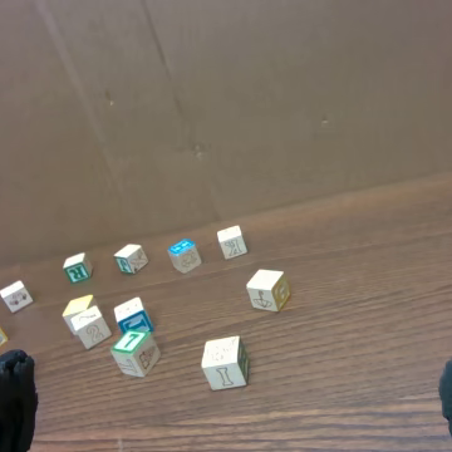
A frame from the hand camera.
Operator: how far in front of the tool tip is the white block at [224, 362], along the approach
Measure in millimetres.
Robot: 179 millimetres
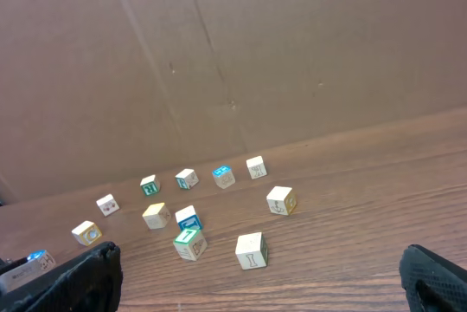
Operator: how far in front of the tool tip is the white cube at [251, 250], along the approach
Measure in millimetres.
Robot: 179 millimetres
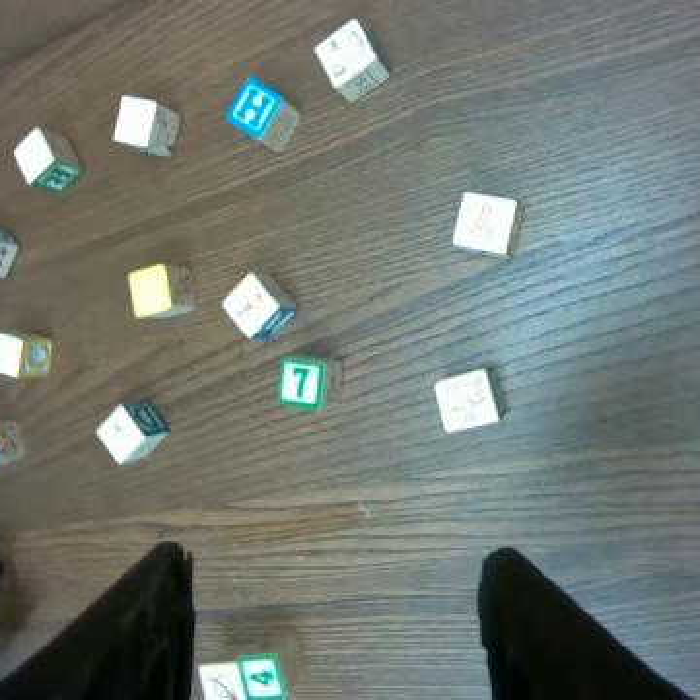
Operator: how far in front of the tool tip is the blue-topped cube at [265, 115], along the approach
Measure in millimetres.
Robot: 343 millimetres
